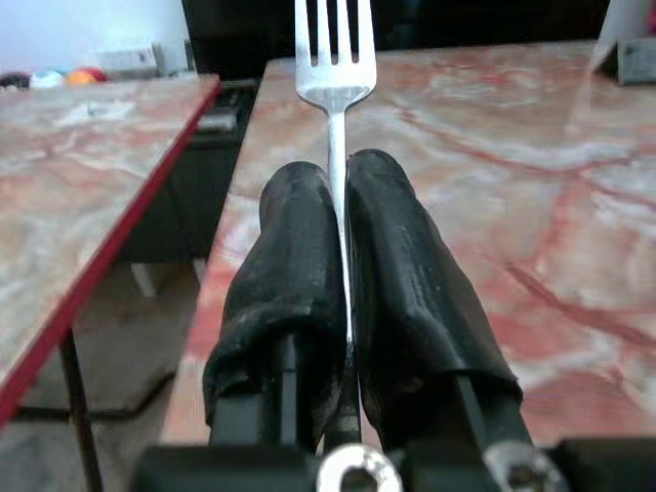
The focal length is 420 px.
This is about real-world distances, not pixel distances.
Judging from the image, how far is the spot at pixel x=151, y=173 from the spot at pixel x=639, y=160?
45.4 centimetres
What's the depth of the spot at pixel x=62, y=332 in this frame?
26.3 centimetres
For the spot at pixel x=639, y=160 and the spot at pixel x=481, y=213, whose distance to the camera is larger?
the spot at pixel x=639, y=160
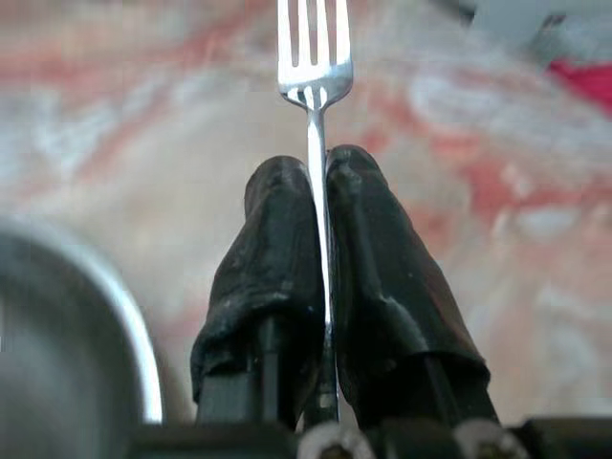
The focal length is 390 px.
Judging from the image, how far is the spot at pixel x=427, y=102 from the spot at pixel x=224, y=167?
15.2 centimetres
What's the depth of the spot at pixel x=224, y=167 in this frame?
20.5 centimetres
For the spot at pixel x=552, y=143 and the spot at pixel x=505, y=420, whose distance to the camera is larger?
the spot at pixel x=552, y=143
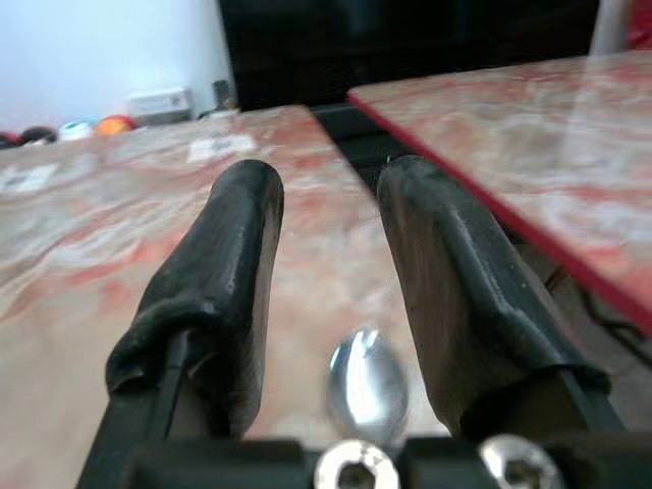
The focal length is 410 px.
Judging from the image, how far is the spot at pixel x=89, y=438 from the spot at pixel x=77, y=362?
6.3 centimetres
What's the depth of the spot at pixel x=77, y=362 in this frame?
25.0 centimetres
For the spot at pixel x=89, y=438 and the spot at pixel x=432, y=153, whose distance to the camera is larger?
the spot at pixel x=432, y=153
